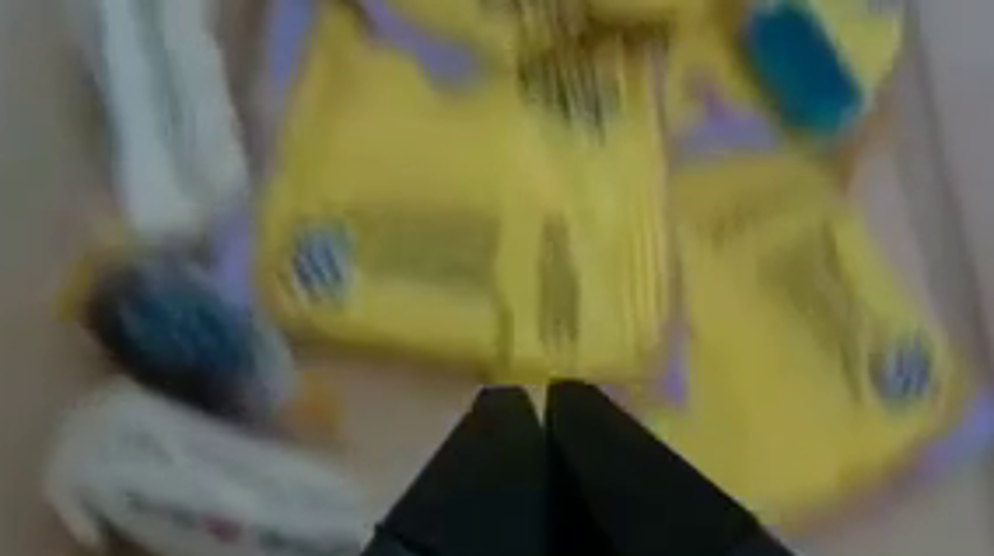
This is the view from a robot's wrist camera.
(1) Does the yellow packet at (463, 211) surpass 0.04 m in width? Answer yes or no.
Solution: Yes.
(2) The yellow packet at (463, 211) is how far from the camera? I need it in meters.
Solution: Around 0.190 m.
